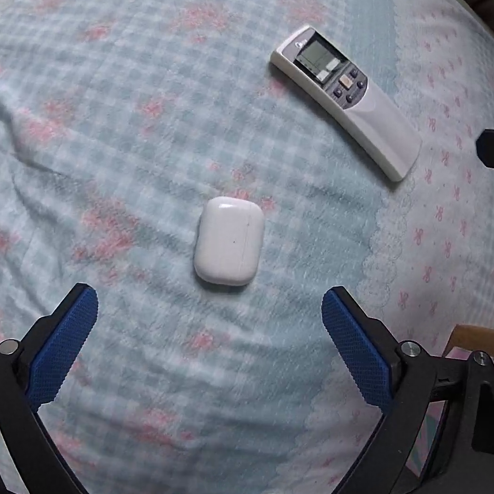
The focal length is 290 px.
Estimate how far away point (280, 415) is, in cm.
19.0
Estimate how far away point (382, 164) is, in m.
0.211
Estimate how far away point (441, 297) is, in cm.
21.3
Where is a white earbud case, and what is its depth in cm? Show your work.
Position in the image: (228, 246)
Edges: (221, 285), (236, 198)
Apparent size = √((236 - 221)² + (285 - 198)²) = 88 px
Actual size ≈ 5.9 cm
Depth = focal length × actual size / apparent size = 290 × 5.9 / 88 = 19.4 cm
